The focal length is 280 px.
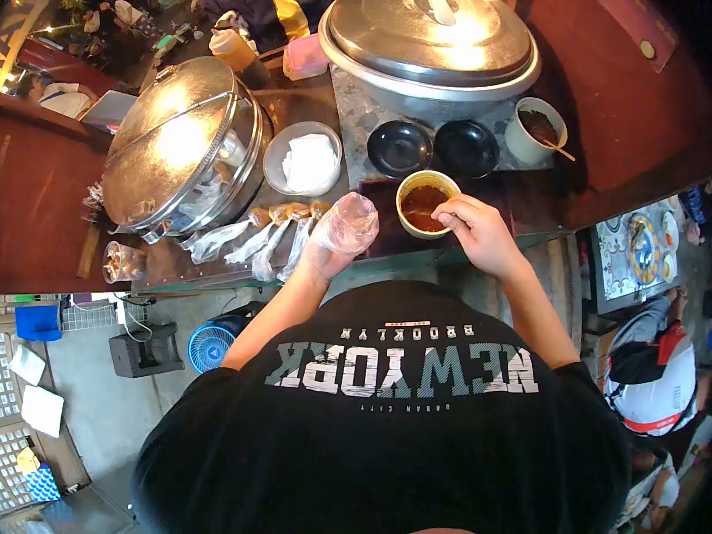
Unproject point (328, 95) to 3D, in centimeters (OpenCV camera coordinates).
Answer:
(-5.5, -38.5, 52.6)

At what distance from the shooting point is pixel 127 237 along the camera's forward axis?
21.70 inches

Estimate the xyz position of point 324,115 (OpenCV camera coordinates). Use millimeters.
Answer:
(-64, -331, 531)

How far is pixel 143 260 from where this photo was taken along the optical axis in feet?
1.911

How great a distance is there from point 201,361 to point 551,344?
1.010m

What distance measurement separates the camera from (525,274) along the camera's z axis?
0.959ft

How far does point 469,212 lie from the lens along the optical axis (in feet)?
1.002

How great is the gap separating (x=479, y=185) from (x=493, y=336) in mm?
358

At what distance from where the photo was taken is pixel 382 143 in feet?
1.532

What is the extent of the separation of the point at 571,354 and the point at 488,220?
0.227m

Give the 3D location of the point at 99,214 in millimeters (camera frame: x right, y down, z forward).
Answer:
(-698, -160, 494)

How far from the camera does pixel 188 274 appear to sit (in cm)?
56.6

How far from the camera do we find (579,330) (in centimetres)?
63.7

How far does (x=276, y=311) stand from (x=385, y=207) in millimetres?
274

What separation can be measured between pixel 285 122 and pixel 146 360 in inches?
69.44

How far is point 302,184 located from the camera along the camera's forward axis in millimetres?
507

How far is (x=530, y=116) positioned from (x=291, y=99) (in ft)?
1.709

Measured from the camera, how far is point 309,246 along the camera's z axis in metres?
0.414
